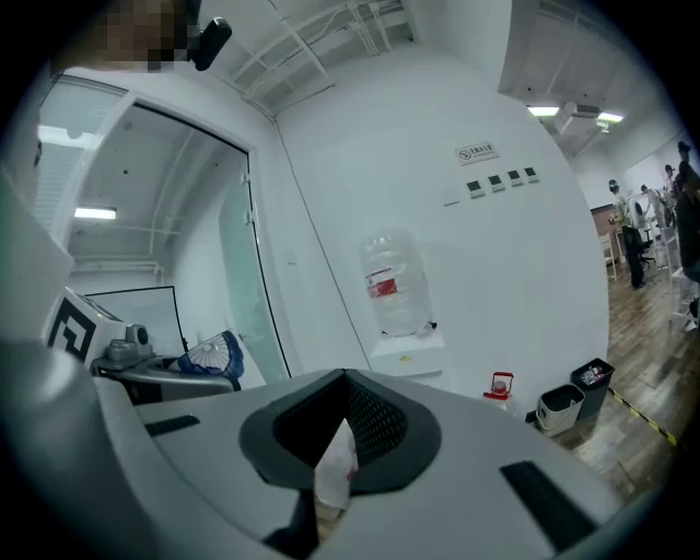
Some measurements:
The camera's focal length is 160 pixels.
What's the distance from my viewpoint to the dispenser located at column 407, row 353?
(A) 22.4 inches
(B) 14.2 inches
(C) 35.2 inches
A
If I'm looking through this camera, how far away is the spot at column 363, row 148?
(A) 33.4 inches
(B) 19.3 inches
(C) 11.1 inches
A
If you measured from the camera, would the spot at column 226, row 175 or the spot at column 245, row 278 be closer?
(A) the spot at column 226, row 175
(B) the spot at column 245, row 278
B
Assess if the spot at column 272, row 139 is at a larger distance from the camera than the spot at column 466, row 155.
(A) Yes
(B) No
A
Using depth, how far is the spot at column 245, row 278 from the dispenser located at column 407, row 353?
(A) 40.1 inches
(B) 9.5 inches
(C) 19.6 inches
A
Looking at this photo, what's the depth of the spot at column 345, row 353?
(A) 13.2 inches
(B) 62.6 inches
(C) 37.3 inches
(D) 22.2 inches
C
